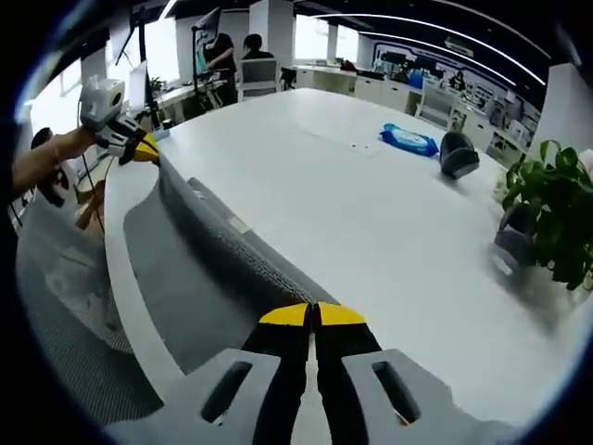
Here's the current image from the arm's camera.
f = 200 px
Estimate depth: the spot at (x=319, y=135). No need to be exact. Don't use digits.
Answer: fifty centimetres
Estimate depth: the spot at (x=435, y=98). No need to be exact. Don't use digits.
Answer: one hundred seventy-six centimetres
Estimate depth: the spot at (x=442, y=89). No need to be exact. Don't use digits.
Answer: two hundred five centimetres
